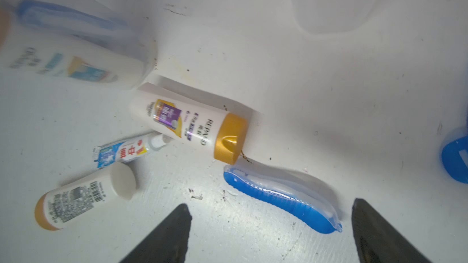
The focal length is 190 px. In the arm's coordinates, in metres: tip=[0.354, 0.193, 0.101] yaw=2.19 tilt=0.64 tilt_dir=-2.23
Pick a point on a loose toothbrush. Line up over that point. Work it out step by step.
Loose toothbrush: at (282, 197)
Going straight down, the gripper lands at: (280, 177)
Error right in the picture ≈ 0.002 m
Error up in the picture ≈ -0.013 m
Picture right, in the arm's axes = (cos(yaw), sin(yaw)) = (cos(2.19), sin(2.19)) = (-0.580, 0.814)
Picture up, in the arm's axes = (-sin(yaw), cos(yaw)) = (-0.814, -0.580)
Move = error right · picture right + error up · picture up = 0.002 · (-0.580, 0.814) + (-0.013) · (-0.814, -0.580) = (0.009, 0.009) m
Target = tip + move = (0.354, 0.193) + (0.009, 0.009) = (0.363, 0.202) m
Length of the move = √(0.009² + 0.009²) = 0.013 m
Lined up already (within 0.02 m)? 0.013 < 0.02, so yes
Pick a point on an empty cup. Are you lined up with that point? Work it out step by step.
Empty cup: at (329, 14)
Going straight down, the gripper lands at: (280, 177)
Error right in the picture ≈ 0.048 m
Error up in the picture ≈ 0.143 m
Picture right, in the arm's axes = (cos(yaw), sin(yaw)) = (cos(2.19), sin(2.19)) = (-0.580, 0.814)
Picture up, in the arm's axes = (-sin(yaw), cos(yaw)) = (-0.814, -0.580)
Move = error right · picture right + error up · picture up = 0.048 · (-0.580, 0.814) + 0.143 · (-0.814, -0.580) = (-0.144, -0.044) m
Target = tip + move = (0.354, 0.193) + (-0.144, -0.044) = (0.210, 0.149) m
Length of the move = √((-0.144)² + (-0.044)²) = 0.151 m
Lined up (within 0.02 m)? 0.151 ≥ 0.02, so no
